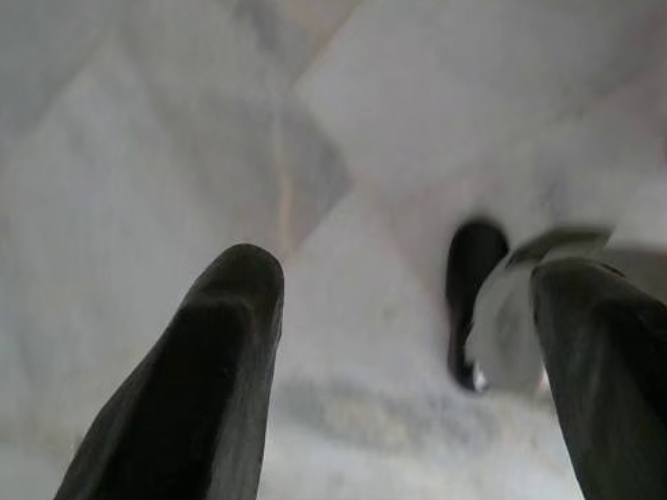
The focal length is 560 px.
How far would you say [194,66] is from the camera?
64.9cm

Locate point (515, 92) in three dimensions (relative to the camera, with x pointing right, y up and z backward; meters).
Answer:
(0.205, 0.177, -0.610)

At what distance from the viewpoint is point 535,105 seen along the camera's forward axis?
609 mm

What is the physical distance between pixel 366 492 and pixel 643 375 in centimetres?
67.4

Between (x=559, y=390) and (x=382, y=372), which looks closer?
(x=559, y=390)

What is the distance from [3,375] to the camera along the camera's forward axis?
2.356 ft

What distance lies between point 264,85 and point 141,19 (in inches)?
6.33

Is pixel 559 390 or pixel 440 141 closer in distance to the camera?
pixel 559 390

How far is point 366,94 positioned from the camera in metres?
0.630

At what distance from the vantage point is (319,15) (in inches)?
24.65

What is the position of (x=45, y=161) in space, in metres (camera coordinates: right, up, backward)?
(-0.343, 0.106, -0.685)

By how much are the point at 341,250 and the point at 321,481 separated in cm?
28.4

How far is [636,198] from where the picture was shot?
0.609 m

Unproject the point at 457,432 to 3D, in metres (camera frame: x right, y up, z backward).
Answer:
(0.147, -0.217, -0.657)

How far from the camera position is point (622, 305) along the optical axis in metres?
0.074

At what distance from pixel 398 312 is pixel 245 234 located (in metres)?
0.202

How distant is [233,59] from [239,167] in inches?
4.84

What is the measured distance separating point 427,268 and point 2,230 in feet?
1.691

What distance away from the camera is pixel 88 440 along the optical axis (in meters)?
0.062

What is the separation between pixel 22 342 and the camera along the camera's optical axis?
0.711m
